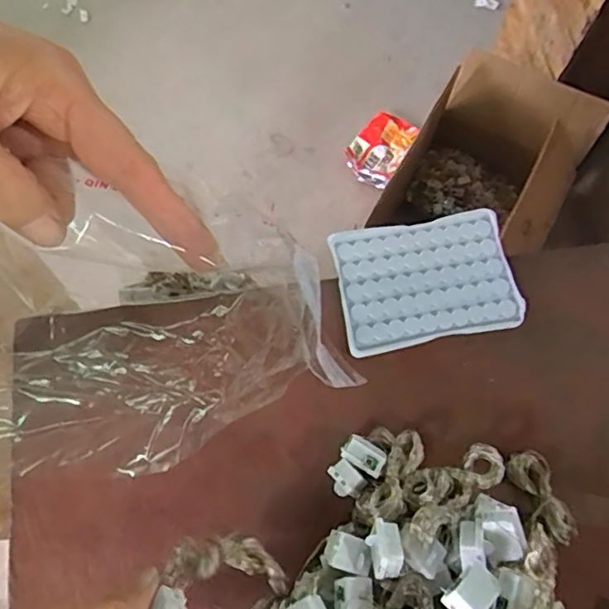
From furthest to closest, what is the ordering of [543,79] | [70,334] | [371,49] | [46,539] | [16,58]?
1. [371,49]
2. [543,79]
3. [70,334]
4. [46,539]
5. [16,58]

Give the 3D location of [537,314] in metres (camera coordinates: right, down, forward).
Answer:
(0.168, 0.007, 0.422)

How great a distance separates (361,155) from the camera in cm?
130.9

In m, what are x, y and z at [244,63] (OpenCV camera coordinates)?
(-0.156, -0.629, 1.523)

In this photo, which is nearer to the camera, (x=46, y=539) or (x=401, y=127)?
(x=46, y=539)

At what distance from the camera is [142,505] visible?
375mm

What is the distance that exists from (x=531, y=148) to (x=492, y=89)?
0.17 metres

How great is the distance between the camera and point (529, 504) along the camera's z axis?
37.4 cm

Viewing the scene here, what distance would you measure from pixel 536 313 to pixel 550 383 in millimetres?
51

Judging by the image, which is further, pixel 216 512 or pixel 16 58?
pixel 216 512

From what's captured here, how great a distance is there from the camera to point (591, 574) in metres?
0.37

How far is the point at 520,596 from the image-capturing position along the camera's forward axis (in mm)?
298

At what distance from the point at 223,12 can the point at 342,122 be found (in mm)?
466

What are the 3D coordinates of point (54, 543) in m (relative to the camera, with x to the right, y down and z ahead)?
(-0.157, 0.150, 0.367)

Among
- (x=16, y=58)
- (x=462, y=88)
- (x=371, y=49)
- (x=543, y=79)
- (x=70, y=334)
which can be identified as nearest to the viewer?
(x=16, y=58)

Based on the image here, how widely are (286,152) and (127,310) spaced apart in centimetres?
97.6

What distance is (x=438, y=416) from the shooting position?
0.40 meters

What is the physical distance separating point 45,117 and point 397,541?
10.66 inches

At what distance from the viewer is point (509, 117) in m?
1.09

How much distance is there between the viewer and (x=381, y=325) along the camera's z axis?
0.41 m

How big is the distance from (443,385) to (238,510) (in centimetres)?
16.1

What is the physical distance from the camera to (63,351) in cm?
40.1
